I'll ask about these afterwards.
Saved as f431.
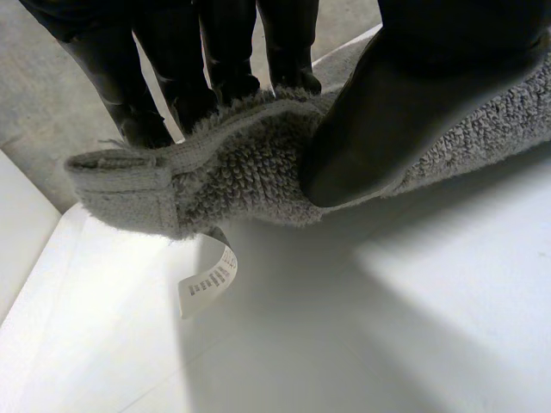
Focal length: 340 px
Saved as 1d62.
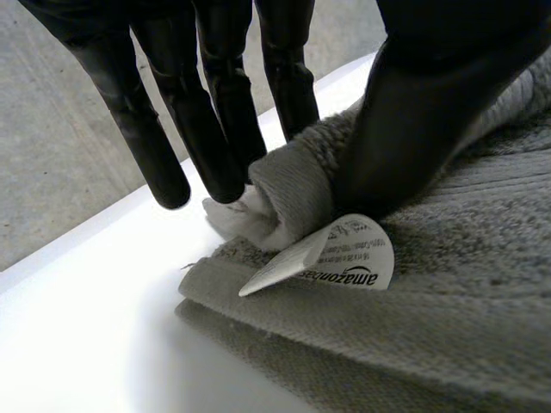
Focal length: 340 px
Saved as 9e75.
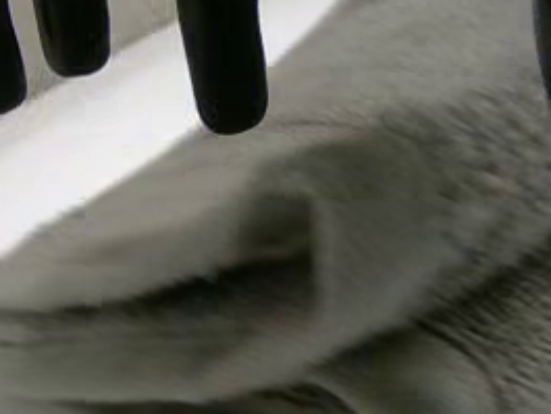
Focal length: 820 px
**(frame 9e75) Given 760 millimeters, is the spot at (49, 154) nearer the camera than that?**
yes

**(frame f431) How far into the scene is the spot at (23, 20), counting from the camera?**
The distance from the camera to the spot at (23, 20) is 504 millimeters.

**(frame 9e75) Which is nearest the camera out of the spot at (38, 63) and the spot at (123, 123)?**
Measured from the camera, the closer of the spot at (38, 63) and the spot at (123, 123) is the spot at (123, 123).

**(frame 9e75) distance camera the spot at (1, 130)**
In camera coordinates, the spot at (1, 130) has a depth of 664 millimeters.

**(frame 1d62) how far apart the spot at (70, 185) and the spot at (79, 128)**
In the real scene, the spot at (70, 185) and the spot at (79, 128) are separated by 87 millimeters, point to point.

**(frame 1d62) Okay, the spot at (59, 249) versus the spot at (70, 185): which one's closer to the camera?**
From the camera's viewpoint, the closer of the spot at (59, 249) and the spot at (70, 185) is the spot at (59, 249).

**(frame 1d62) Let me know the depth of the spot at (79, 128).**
The spot at (79, 128) sits 505 millimeters from the camera.

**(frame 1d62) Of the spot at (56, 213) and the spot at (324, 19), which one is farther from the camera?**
Between the spot at (324, 19) and the spot at (56, 213), the greater distance from the camera belongs to the spot at (324, 19).

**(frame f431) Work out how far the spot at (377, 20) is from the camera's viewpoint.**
The range from the camera to the spot at (377, 20) is 710 millimeters.

